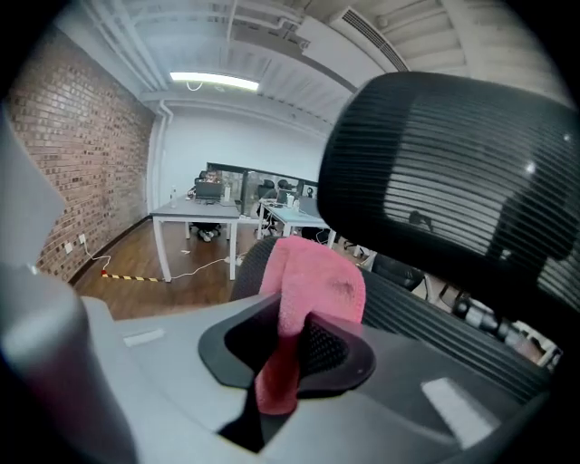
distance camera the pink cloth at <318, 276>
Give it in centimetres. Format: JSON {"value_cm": 9.6}
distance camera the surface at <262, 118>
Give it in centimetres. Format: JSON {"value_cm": 224.5}
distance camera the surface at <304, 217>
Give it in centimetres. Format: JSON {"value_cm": 161.1}
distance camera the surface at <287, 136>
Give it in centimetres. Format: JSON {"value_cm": 308.2}
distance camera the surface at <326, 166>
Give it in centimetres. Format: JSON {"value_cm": 8.2}
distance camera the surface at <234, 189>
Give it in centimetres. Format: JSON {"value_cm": 320.7}
